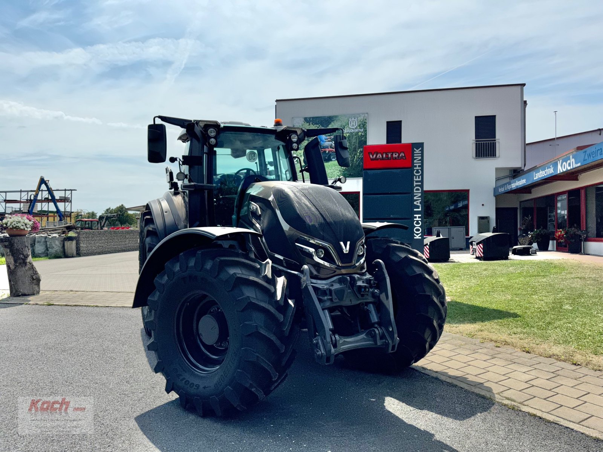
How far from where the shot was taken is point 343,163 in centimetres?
555

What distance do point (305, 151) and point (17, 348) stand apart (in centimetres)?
421

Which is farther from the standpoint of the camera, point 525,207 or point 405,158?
point 525,207

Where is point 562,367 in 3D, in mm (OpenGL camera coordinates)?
(2605, -1419, -4699)

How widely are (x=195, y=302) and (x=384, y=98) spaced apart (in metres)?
27.3

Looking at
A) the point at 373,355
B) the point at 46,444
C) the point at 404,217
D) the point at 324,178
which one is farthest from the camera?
the point at 404,217

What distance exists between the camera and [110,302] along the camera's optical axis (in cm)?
920

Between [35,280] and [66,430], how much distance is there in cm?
803

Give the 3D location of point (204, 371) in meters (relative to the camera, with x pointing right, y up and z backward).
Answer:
(-0.77, -1.16, -3.73)

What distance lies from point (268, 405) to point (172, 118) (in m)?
3.04

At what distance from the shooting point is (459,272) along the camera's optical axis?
1324 cm

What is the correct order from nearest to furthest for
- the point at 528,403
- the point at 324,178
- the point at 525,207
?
the point at 528,403
the point at 324,178
the point at 525,207

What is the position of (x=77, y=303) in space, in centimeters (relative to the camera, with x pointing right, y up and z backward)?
(-432, -149, -907)

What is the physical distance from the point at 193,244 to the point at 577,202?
20.8 metres

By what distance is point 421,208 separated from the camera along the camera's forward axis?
9.56 m

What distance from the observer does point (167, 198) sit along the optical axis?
587 centimetres

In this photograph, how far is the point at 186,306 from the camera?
3893 millimetres

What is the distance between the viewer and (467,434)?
328 cm

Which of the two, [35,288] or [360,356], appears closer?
[360,356]

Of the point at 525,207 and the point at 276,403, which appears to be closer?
the point at 276,403

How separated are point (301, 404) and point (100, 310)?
5.74m

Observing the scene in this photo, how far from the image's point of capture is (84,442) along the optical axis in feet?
10.4

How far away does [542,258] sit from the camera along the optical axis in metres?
17.2
